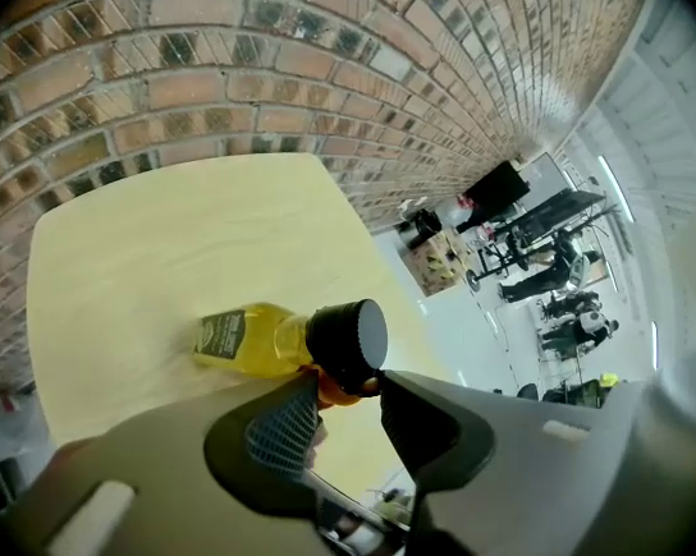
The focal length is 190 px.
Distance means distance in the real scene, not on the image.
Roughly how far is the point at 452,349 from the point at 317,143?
1710 millimetres

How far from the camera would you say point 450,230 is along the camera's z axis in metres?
1.613

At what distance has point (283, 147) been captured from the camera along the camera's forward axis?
0.374 m

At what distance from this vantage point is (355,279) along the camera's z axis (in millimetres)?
329

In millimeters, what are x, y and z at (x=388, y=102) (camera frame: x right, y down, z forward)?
(102, -443, 385)

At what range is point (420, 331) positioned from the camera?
0.350 metres

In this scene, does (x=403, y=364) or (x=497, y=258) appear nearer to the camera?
(x=403, y=364)

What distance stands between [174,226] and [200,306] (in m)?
0.128

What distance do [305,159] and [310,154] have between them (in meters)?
0.033

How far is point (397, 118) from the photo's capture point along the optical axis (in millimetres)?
453

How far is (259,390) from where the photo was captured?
67 mm

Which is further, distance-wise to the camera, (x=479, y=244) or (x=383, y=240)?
(x=479, y=244)

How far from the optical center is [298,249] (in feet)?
0.988

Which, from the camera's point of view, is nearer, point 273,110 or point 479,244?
point 273,110

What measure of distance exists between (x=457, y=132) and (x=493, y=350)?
7.073 ft

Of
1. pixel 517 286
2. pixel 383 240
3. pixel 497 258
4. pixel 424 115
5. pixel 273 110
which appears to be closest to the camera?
pixel 273 110

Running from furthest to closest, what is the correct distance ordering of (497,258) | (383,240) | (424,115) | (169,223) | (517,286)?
(497,258) > (517,286) > (383,240) > (424,115) > (169,223)

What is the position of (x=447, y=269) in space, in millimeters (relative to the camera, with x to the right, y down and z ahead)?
(723, -66, 1324)

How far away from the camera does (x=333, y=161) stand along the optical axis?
20.12 inches

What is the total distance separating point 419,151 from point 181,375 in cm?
94.0

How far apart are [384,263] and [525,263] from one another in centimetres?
285.7

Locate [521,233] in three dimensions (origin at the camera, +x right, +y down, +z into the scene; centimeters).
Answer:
(224.7, -58.5, 198.9)

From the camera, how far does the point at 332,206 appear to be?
377 mm
